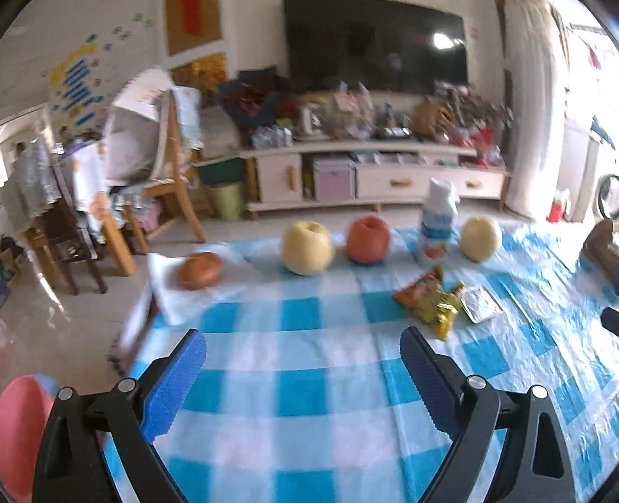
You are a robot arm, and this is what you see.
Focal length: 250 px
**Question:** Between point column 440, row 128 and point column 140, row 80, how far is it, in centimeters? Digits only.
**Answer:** 170.0

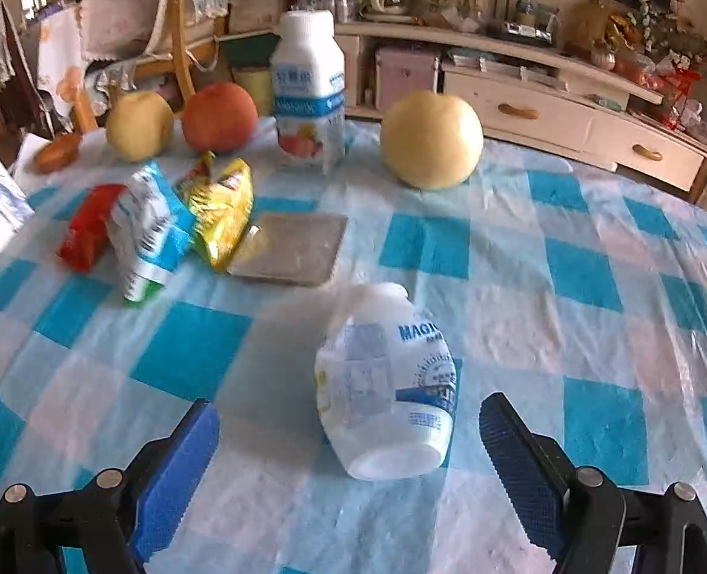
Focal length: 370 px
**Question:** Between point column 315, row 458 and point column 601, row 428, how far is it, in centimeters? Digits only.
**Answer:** 14.0

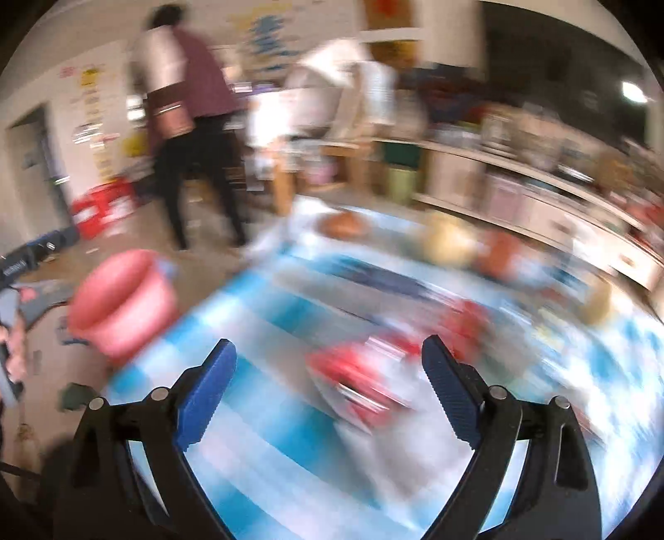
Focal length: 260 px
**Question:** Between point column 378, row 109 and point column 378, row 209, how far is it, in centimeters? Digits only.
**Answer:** 60.5

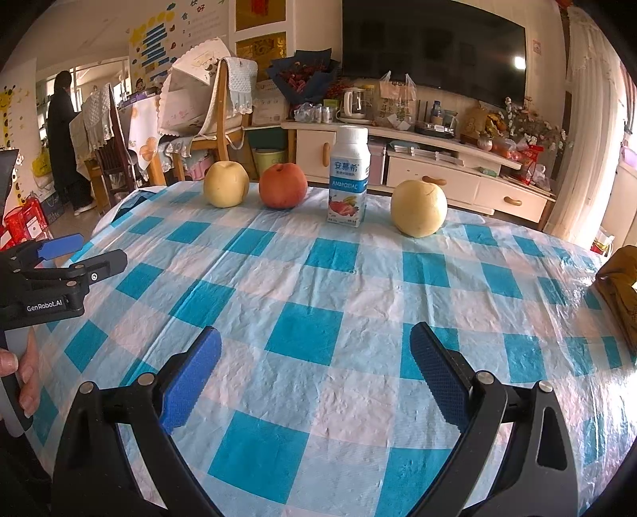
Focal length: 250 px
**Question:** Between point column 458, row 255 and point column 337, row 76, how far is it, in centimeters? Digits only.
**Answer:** 144.8

